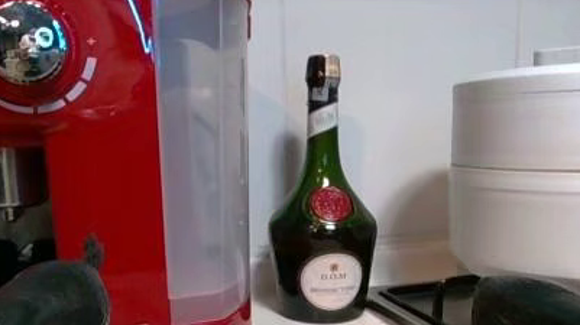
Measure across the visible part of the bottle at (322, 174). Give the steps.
True span: about 24.0 cm
Endpoints: (322, 55), (322, 322)
Apparent span = 322 - 55 = 267 px
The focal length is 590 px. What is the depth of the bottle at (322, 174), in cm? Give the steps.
Distance from the camera = focal length * true span / apparent span = 590 * 24.0 / 267 = 53.0 cm
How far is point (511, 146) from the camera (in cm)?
45.2
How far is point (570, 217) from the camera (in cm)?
43.2
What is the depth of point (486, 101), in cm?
46.7
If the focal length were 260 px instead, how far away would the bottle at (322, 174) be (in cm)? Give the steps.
Distance from the camera = focal length * true span / apparent span = 260 * 24.0 / 267 = 23.4 cm
